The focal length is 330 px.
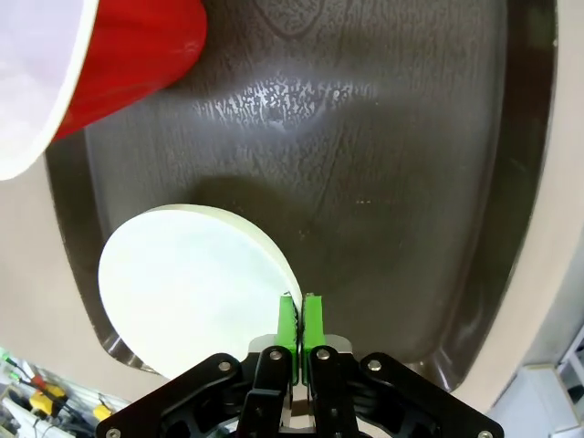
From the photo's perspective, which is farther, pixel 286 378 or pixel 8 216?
pixel 8 216

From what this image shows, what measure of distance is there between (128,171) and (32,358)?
1.167ft

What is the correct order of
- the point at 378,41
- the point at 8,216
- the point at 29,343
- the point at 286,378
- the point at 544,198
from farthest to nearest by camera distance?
1. the point at 29,343
2. the point at 8,216
3. the point at 544,198
4. the point at 378,41
5. the point at 286,378

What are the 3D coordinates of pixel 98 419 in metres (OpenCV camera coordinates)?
(-0.508, 0.502, 0.653)

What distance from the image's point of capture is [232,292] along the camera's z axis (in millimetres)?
157

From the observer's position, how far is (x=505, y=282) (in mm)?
164

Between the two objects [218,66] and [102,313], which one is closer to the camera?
[218,66]

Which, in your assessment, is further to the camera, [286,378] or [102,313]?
[102,313]

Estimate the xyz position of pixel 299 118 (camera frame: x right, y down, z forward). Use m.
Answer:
(0.003, -0.054, 0.160)

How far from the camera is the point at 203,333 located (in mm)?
171

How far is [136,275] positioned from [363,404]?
0.124 m

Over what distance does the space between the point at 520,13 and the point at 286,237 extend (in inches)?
7.21

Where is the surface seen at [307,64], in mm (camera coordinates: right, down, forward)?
(7, -79, 148)

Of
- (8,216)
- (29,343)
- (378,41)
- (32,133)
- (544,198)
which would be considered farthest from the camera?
(29,343)

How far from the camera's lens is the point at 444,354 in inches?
8.59

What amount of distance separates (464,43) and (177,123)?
15.7 centimetres

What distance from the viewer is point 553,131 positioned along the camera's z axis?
147 mm

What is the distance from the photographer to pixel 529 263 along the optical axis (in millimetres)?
184

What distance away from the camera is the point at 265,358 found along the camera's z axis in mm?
100

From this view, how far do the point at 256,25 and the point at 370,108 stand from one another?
7.0 centimetres

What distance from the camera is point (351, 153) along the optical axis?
0.542 ft

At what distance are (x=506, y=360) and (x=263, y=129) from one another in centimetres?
26.2

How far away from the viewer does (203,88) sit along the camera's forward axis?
0.158 m
